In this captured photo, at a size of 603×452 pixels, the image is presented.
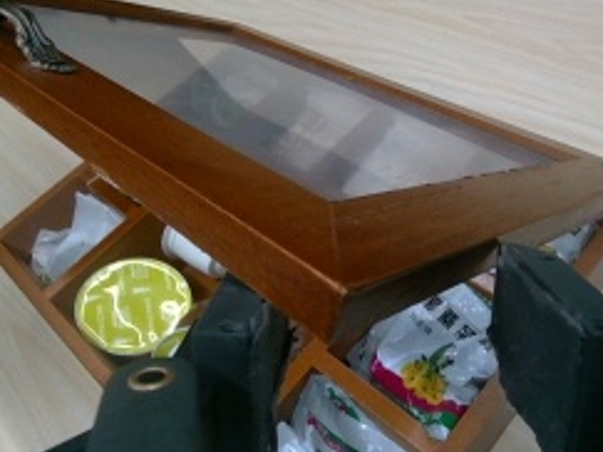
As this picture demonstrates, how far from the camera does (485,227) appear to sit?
3.76 inches

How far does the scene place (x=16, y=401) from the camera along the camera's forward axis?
29.7 centimetres

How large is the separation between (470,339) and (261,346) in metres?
0.148

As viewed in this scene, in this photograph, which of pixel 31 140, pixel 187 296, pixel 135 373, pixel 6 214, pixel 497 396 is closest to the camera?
pixel 135 373

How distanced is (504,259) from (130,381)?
0.059 m

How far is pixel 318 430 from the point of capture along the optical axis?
0.196 metres

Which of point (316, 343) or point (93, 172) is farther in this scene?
point (93, 172)

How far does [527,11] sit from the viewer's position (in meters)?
0.380

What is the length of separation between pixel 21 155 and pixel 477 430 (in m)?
0.402

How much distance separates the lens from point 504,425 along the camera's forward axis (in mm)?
208

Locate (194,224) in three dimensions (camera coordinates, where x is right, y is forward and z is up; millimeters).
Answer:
(-16, 83, 0)

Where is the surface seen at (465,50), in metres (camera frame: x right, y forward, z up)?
(0.115, 0.372, 0.122)

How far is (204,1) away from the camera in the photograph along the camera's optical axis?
511 millimetres

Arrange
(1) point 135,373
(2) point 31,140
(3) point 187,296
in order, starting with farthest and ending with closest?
(2) point 31,140 → (3) point 187,296 → (1) point 135,373

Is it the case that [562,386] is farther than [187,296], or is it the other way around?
[187,296]

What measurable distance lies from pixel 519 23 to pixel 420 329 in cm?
26.8

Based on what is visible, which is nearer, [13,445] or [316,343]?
[316,343]

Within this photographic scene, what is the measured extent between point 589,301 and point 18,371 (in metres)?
0.316

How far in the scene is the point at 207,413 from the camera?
2.68 inches

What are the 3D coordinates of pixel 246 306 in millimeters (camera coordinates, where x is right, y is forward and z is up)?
(-7, 76, -11)

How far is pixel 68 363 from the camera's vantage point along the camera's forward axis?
0.992 feet

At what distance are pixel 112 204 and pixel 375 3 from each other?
0.271m

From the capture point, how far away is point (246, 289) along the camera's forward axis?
8.1cm
